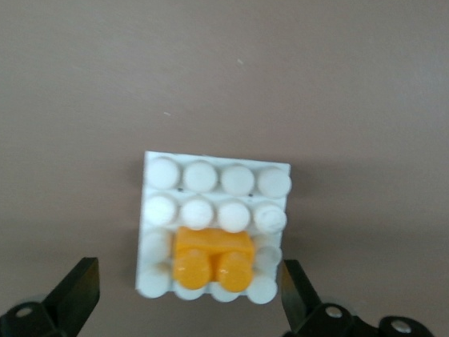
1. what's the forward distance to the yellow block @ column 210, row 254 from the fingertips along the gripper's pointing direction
About 2.8 inches.
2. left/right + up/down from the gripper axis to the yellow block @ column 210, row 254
0.4 inches right, 1.0 inches down.
